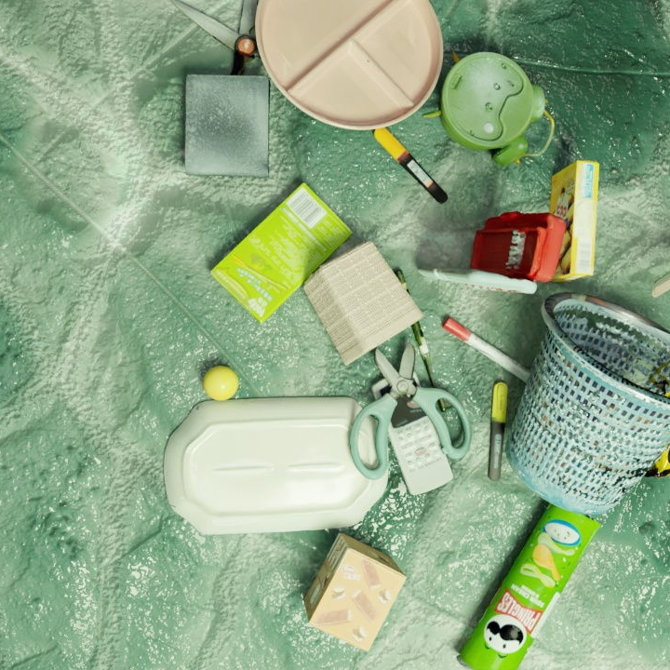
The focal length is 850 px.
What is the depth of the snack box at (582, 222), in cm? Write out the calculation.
Edges: (575, 161), (569, 281)
Real size ≈ 14.9 cm
Size in the image = sqrt((575 - 569)^2 + (281 - 161)^2) = 120 px
Depth = focal length * real size / size in the image = 850 * 14.9 / 120 = 105.5 cm
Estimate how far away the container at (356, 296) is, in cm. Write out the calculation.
Edges: (335, 257), (386, 341)
Real size ≈ 11.4 cm
Size in the image = sqrt((386 - 335)^2 + (341 - 257)^2) = 98 px
Depth = focal length * real size / size in the image = 850 * 11.4 / 98 = 98.9 cm
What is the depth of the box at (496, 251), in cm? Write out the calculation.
Edges: (419, 269), (545, 281)
Real size ≈ 14.5 cm
Size in the image = sqrt((545 - 419)^2 + (281 - 269)^2) = 127 px
Depth = focal length * real size / size in the image = 850 * 14.5 / 127 = 97.0 cm
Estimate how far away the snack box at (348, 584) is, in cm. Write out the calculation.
Edges: (375, 549), (330, 635)
Real size ≈ 11.3 cm
Size in the image = sqrt((375 - 330)^2 + (635 - 549)^2) = 97 px
Depth = focal length * real size / size in the image = 850 * 11.3 / 97 = 99.0 cm
